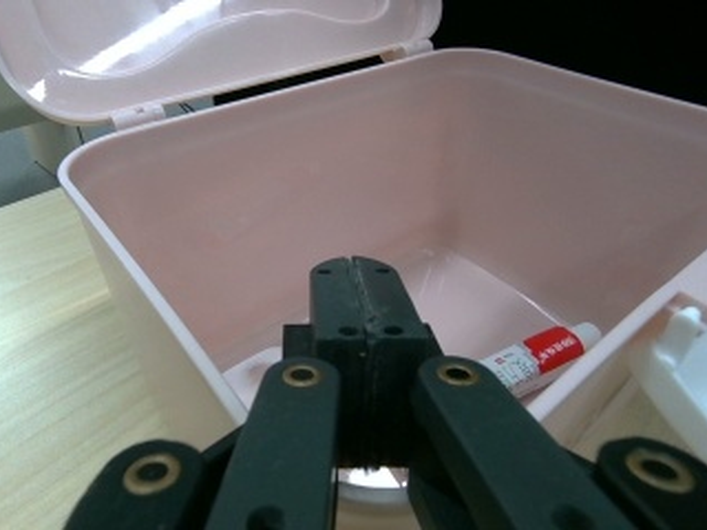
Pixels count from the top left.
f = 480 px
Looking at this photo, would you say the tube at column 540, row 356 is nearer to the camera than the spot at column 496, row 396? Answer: no
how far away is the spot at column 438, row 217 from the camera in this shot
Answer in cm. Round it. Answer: 34 centimetres
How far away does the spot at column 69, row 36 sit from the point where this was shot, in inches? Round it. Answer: 8 inches
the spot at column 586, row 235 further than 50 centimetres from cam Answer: no
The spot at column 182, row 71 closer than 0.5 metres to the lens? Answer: yes
